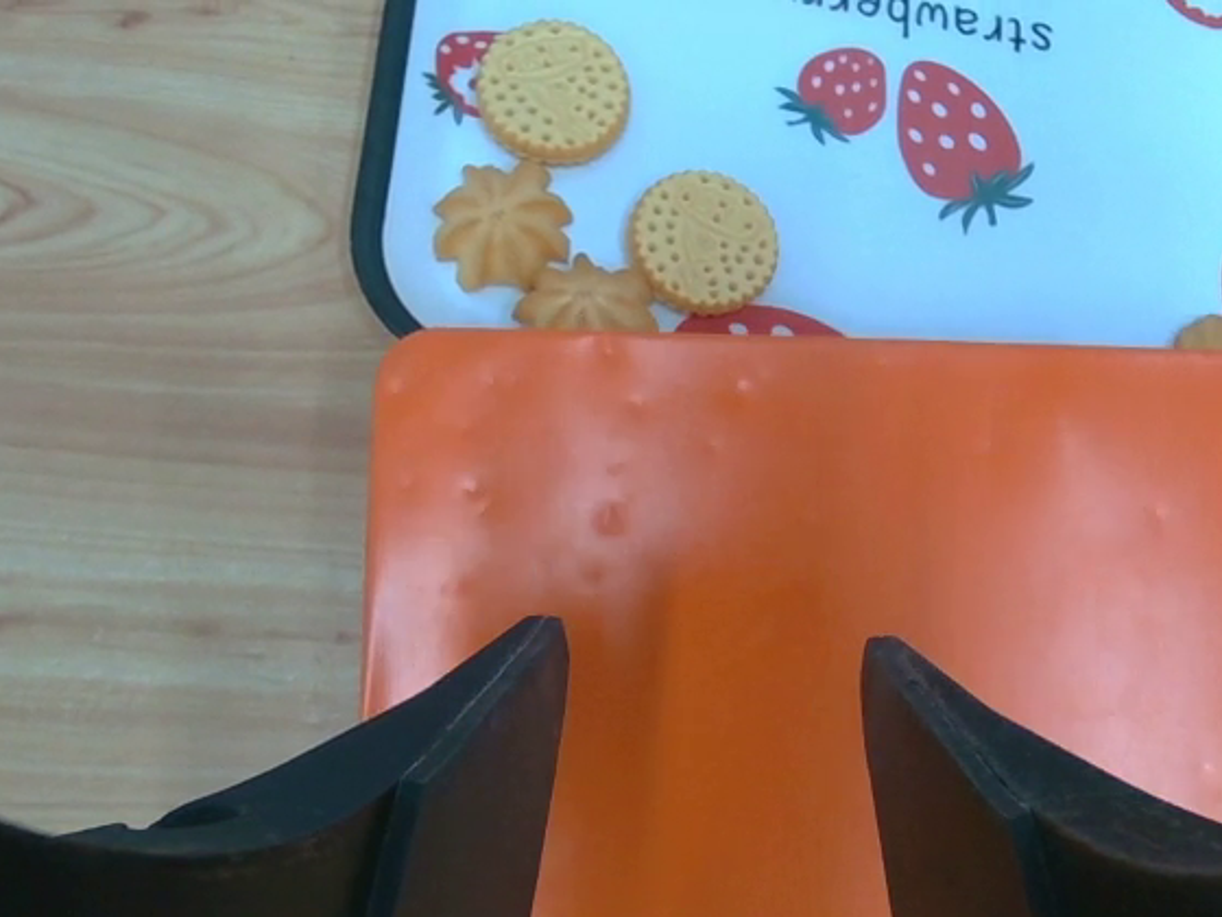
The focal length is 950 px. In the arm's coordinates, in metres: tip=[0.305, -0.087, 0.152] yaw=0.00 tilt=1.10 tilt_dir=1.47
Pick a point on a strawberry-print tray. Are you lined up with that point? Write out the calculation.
Strawberry-print tray: pixel (1044, 169)
Going straight down, the gripper lands at: (668, 670)
Gap right in the image ≈ 0.144 m
Gap up in the image ≈ 0.191 m
Image right, in the arm's axes = (cos(yaw), sin(yaw)) = (cos(0.00), sin(0.00)) = (1.000, 0.000)
Image up, in the arm's axes = (-sin(yaw), cos(yaw)) = (0.000, 1.000)
Move = gap right × image right + gap up × image up = 0.144 × (1.000, 0.000) + 0.191 × (0.000, 1.000) = (0.144, 0.191) m
Target = tip + move = (0.305, -0.087) + (0.144, 0.191) = (0.449, 0.104) m
Length of the move = √(0.144² + 0.191²) = 0.239 m
Lined up (within 0.02 m)? 0.239 ≥ 0.02, so no
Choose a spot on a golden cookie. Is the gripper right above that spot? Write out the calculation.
Golden cookie: pixel (703, 234)
Going straight down, the gripper lands at: (668, 670)
Gap right in the image ≈ 0.018 m
Gap up in the image ≈ 0.144 m
Image right, in the arm's axes = (cos(yaw), sin(yaw)) = (cos(0.00), sin(0.00)) = (1.000, 0.000)
Image up, in the arm's axes = (-sin(yaw), cos(yaw)) = (0.000, 1.000)
Move = gap right × image right + gap up × image up = 0.018 × (1.000, 0.000) + 0.144 × (0.000, 1.000) = (0.018, 0.144) m
Target = tip + move = (0.305, -0.087) + (0.018, 0.144) = (0.323, 0.057) m
Length of the move = √(0.018² + 0.144²) = 0.145 m
Lined up (within 0.02 m)? 0.145 ≥ 0.02, so no
